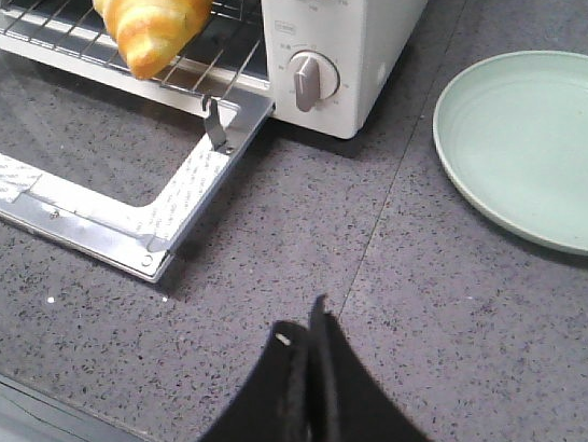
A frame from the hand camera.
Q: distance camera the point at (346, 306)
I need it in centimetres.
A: Somewhere near 33.6cm.
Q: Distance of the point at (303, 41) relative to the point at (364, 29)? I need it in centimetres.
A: It comes to 4.1cm.
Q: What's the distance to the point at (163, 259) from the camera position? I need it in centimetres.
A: The depth is 31.8cm.
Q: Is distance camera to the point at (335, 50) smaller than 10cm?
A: Nope
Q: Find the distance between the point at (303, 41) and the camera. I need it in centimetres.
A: 32.9cm, roughly.
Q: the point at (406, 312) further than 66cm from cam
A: Nope
